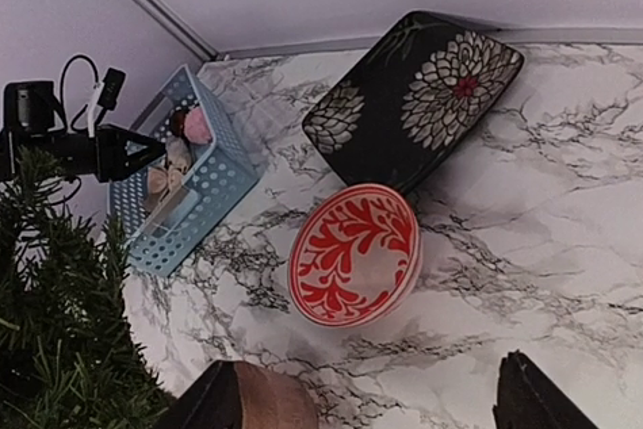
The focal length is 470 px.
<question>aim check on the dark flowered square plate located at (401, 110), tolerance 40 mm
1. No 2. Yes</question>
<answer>1.</answer>
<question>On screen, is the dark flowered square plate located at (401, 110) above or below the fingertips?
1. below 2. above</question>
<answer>2.</answer>
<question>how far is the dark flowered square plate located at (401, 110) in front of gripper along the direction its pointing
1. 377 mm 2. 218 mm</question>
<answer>1.</answer>
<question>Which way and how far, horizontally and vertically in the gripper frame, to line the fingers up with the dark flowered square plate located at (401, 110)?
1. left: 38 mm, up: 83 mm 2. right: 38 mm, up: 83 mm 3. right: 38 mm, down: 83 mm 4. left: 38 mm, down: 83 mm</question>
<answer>3.</answer>
